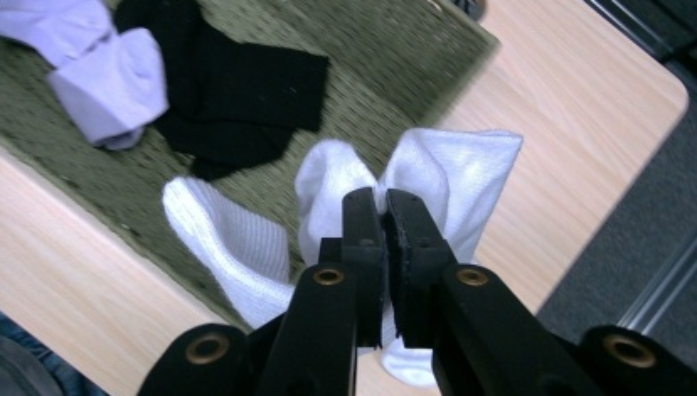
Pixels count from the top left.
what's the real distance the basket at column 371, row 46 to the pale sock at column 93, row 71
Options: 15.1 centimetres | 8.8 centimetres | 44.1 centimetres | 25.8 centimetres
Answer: 25.8 centimetres
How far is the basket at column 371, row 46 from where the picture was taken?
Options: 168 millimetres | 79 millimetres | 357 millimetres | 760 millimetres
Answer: 357 millimetres
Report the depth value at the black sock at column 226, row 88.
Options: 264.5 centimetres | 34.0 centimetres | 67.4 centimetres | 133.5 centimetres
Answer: 34.0 centimetres
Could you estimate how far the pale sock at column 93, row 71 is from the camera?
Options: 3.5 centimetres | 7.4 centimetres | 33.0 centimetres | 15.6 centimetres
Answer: 33.0 centimetres
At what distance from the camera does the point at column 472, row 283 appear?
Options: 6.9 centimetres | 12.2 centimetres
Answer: 6.9 centimetres
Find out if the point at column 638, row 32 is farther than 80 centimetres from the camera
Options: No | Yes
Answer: Yes
